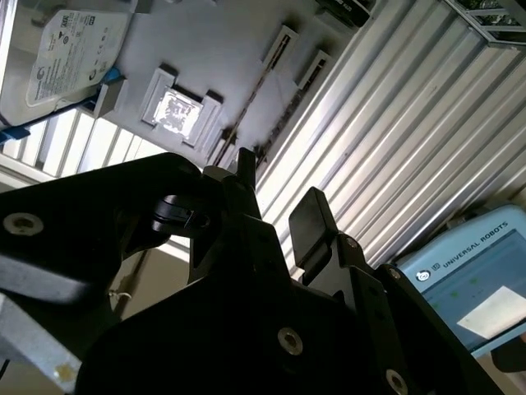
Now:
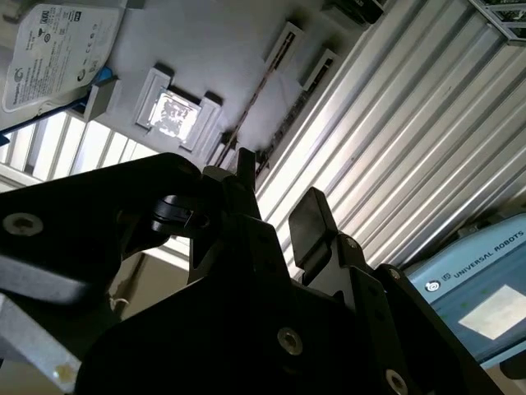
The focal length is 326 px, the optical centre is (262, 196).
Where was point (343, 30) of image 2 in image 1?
[334, 32]
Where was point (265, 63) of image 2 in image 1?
[262, 64]
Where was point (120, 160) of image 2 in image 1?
[125, 157]
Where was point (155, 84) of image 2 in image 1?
[160, 83]
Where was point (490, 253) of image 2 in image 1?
[476, 243]
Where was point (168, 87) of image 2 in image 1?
[173, 86]
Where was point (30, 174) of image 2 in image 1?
[41, 170]
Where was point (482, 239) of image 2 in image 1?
[469, 230]
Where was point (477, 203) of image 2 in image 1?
[465, 196]
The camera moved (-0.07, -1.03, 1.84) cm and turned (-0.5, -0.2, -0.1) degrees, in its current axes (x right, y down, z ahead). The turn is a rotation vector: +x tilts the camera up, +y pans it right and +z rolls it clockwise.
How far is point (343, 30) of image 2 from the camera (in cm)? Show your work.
In image 1: (334, 32)
Lens distortion: small
Without the rotation = (334, 32) rotated by (0.5, 0.2, 0.1) degrees = (336, 28)
Parallax in x = 336 − 343 = -7 px, too small to triangulate
Depth ≈ 26.1 cm
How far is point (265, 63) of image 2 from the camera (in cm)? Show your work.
In image 1: (262, 64)
Lens distortion: small
Without the rotation = (262, 64) rotated by (0.5, 0.2, 0.1) degrees = (263, 61)
Parallax in x = 263 − 265 = -2 px, too small to triangulate
Depth ≈ 27.2 cm
